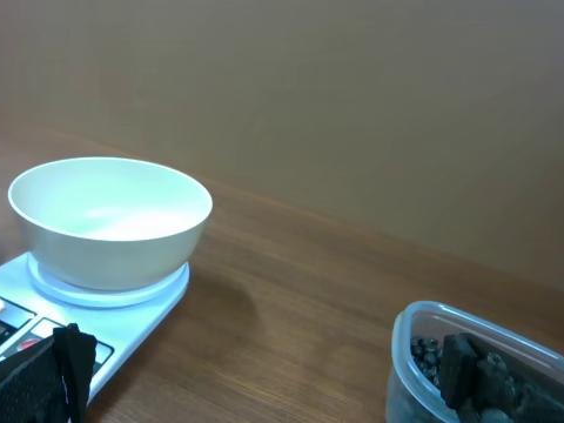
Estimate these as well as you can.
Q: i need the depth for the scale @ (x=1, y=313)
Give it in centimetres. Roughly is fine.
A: Around 29cm
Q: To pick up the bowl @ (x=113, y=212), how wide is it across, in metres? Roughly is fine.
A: Around 0.13m
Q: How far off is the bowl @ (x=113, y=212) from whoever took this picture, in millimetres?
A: Around 403mm
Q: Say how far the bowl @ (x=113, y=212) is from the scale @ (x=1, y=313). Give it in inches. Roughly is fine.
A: Around 6in
